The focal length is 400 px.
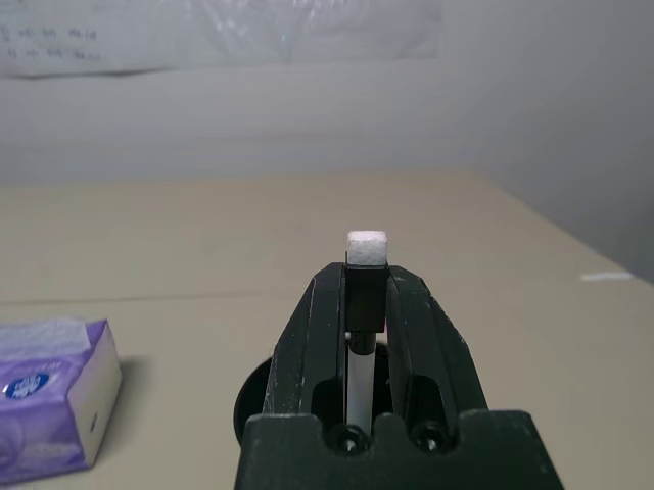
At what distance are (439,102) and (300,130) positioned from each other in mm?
465

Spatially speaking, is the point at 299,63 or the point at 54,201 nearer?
the point at 54,201

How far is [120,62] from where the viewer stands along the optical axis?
1.256 metres

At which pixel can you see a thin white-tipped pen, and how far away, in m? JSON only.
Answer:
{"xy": [365, 267], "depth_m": 0.121}

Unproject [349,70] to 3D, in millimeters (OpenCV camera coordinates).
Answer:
(90, -550, 1278)

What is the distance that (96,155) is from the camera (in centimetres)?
137.0

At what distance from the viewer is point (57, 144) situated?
1354mm

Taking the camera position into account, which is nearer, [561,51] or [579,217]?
[561,51]

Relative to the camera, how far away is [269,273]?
20.57 inches

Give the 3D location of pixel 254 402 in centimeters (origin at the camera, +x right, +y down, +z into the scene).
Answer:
(-2.8, 6.8, 17.1)

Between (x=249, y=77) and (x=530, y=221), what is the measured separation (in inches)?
38.53

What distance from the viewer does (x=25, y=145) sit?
1355mm

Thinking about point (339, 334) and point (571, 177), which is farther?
point (571, 177)

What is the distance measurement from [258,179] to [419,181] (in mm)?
390

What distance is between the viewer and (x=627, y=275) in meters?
0.485

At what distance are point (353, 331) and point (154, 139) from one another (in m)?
1.400

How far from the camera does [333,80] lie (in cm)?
128.8

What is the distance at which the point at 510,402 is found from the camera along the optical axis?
0.306 m
